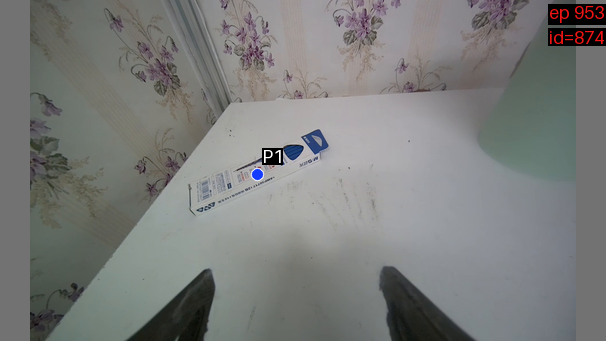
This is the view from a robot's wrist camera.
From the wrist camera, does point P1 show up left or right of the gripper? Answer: left
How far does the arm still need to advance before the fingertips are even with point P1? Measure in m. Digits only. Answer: 0.166
